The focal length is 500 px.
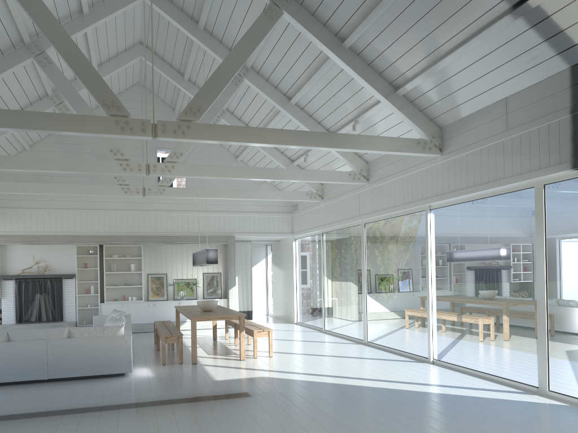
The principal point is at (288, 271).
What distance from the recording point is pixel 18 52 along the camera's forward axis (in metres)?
7.59

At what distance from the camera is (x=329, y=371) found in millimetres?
7145

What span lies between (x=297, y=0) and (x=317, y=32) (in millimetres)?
471

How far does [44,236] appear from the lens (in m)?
11.8

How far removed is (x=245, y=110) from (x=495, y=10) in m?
6.28

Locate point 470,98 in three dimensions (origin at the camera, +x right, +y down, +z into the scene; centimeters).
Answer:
(230, -219, 632)

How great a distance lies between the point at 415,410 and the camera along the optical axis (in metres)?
5.05

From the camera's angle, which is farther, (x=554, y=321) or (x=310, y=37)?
(x=310, y=37)

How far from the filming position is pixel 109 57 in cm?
1015

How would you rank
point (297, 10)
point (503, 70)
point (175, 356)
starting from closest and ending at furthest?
point (503, 70)
point (297, 10)
point (175, 356)

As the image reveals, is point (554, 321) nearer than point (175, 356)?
Yes

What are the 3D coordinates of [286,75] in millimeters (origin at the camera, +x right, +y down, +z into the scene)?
(-43, -3270, 8326)

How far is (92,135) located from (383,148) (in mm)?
3759

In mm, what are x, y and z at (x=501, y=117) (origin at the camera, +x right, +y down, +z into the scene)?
(2571, -1859, 6020)

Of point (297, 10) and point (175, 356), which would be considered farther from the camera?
point (175, 356)

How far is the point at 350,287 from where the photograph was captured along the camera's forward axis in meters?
10.3

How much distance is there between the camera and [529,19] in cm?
487

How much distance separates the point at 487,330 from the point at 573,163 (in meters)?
2.34

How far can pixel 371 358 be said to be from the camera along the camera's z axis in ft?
26.5

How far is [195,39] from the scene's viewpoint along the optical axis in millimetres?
8445

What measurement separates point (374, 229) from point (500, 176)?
337cm

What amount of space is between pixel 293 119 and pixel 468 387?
5.52 meters

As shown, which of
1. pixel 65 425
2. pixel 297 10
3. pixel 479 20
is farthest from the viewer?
pixel 297 10
